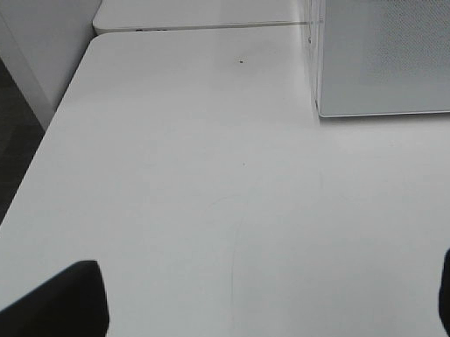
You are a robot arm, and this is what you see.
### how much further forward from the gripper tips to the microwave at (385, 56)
Around 387 mm to go.

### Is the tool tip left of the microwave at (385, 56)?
Yes

